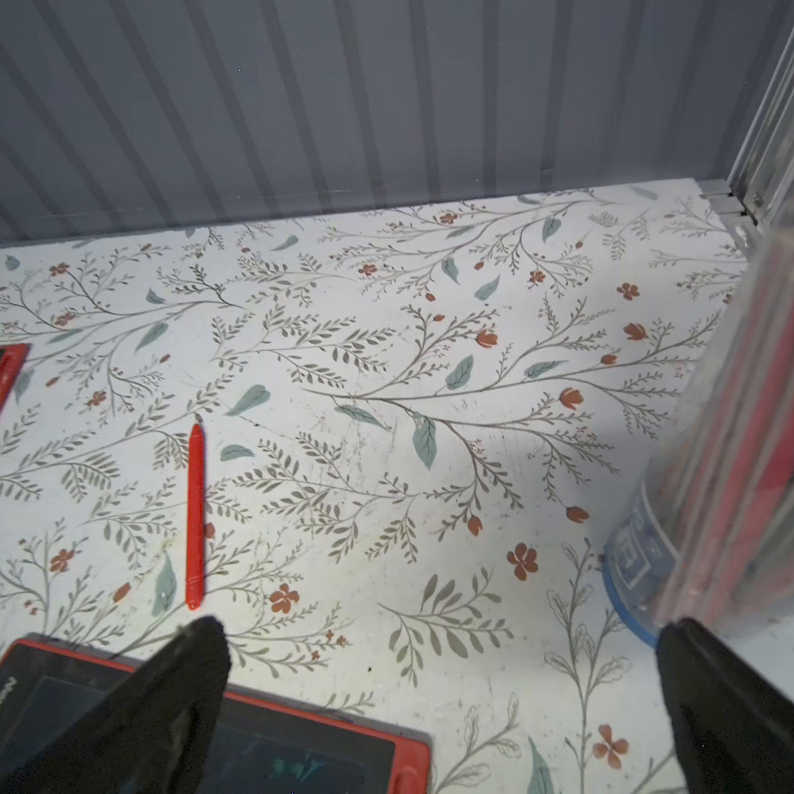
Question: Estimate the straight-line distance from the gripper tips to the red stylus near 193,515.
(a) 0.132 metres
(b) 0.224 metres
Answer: (b)

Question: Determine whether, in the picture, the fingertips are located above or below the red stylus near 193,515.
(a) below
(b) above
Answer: (a)

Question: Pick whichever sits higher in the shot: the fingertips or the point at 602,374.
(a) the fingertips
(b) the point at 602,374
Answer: (b)

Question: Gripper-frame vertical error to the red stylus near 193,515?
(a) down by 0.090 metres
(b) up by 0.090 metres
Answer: (a)

